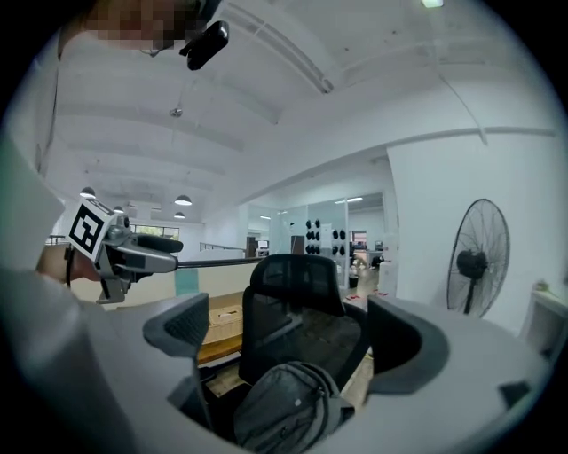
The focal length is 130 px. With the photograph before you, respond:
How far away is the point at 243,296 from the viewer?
561mm

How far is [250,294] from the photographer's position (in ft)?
1.773

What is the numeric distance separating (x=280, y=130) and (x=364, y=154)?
5.598 ft

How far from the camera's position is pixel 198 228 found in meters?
5.921

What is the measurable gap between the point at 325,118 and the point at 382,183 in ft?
6.825

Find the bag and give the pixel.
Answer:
(284, 412)

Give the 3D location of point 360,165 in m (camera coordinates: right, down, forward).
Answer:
(1.956, -1.637, 2.968)

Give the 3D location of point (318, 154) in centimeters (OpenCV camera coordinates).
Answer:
(44.1, -97.8, 159.5)

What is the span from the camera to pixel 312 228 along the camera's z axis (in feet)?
12.892

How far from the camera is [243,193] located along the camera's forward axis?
3030 millimetres

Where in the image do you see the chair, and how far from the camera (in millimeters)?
(293, 284), 438 millimeters

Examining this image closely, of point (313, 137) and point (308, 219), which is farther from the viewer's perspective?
point (308, 219)

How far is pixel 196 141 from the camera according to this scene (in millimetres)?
2713

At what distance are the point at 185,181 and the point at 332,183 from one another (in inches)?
207.38

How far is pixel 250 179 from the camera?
282.3cm

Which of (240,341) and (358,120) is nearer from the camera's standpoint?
(240,341)

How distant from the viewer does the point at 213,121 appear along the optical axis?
7.474ft

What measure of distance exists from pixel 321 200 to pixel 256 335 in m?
3.725

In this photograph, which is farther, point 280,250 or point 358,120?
point 280,250
